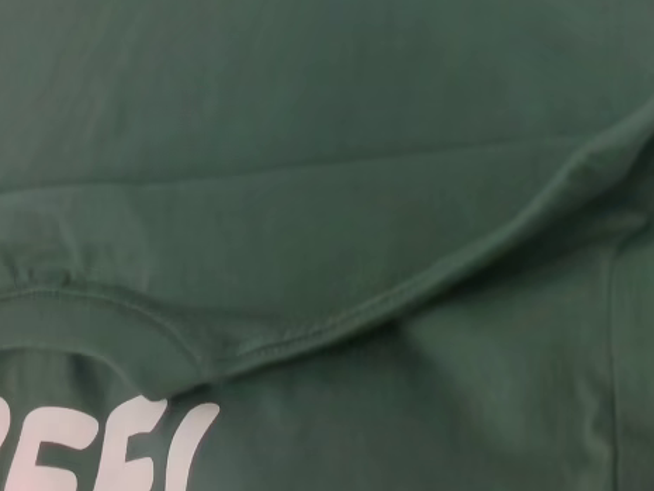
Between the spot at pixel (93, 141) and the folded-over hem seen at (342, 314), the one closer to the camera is the folded-over hem seen at (342, 314).
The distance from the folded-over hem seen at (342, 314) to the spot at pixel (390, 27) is 119 mm.
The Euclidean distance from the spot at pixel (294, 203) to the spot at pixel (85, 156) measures 123 mm.
